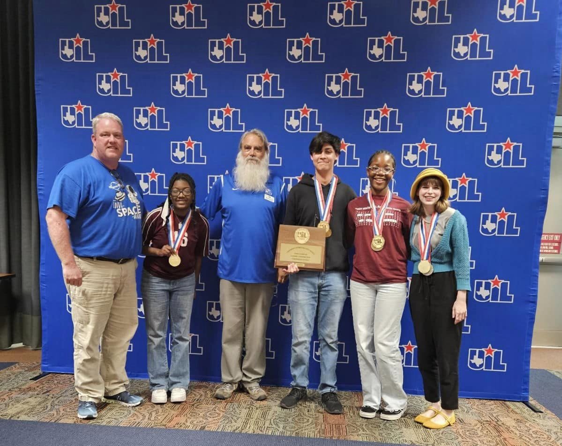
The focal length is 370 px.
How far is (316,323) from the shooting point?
10.4ft

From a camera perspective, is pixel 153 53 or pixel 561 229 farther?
pixel 561 229

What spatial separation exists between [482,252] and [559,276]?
7.31ft

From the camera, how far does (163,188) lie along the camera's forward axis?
328 centimetres

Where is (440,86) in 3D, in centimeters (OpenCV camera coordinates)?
(130, -111, 302)

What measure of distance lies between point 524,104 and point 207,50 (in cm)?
261

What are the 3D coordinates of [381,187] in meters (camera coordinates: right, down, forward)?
(0.71, -0.25, 2.63)

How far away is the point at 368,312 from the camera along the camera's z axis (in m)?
2.65

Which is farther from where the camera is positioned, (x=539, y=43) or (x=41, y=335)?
(x=41, y=335)

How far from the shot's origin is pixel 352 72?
3.07m

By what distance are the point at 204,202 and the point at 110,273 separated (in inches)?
34.6

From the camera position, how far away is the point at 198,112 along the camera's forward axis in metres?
3.20

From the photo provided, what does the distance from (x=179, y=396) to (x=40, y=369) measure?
5.28 ft

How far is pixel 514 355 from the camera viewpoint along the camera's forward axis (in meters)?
3.10

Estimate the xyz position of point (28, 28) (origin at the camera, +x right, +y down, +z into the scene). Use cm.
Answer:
(-260, -200, 382)

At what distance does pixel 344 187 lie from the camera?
2.82 metres

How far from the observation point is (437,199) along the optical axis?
2.47 m

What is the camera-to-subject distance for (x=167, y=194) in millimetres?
3291

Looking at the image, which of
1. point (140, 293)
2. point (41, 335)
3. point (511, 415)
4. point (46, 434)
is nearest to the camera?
point (46, 434)

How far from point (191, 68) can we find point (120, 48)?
67 cm

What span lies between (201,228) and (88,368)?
4.21ft

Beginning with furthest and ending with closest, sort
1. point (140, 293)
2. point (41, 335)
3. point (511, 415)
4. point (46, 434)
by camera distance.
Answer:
point (41, 335), point (140, 293), point (511, 415), point (46, 434)

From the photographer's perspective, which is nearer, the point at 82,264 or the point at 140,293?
the point at 82,264
